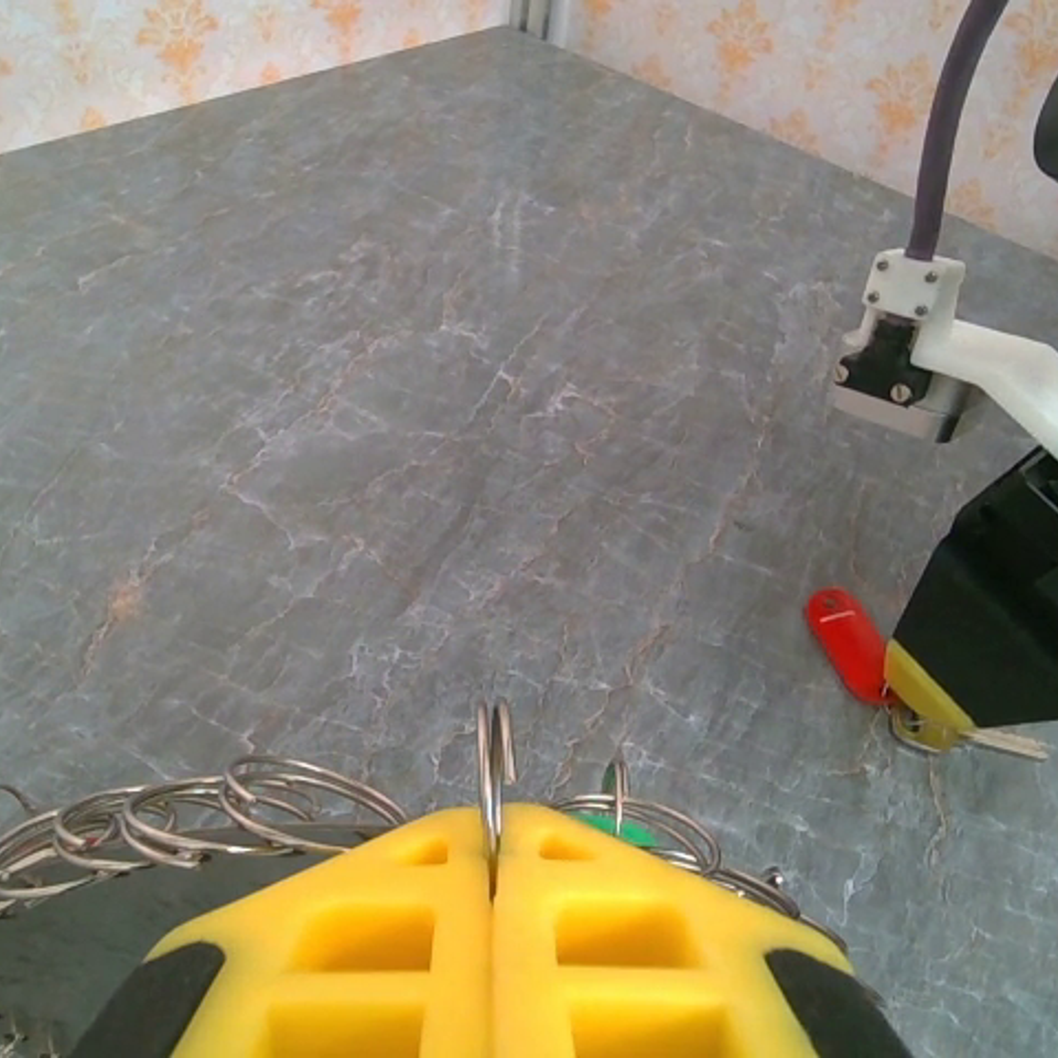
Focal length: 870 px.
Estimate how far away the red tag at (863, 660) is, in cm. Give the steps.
Real size ≈ 4.6 cm
Edges: (822, 591), (887, 701)
Size in the image = √((887 − 822)² + (701 − 591)²) = 128 px
Depth = focal length × real size ÷ size in the image = 870 × 4.6 ÷ 128 = 31.3 cm
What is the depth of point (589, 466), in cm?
37.1
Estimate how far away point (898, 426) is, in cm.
25.7
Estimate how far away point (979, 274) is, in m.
0.517
